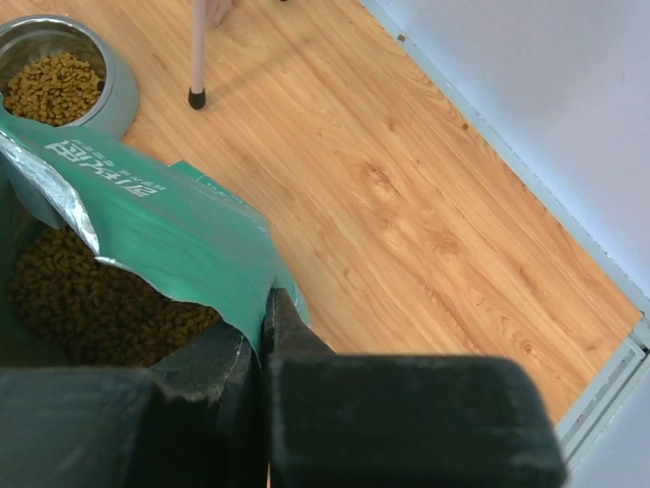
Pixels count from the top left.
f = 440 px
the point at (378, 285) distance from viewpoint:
51.5 centimetres
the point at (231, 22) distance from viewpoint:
52.6 centimetres
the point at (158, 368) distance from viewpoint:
7.9 centimetres
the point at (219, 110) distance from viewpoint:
50.3 centimetres
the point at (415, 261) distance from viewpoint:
53.2 centimetres
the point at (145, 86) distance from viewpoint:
48.5 centimetres
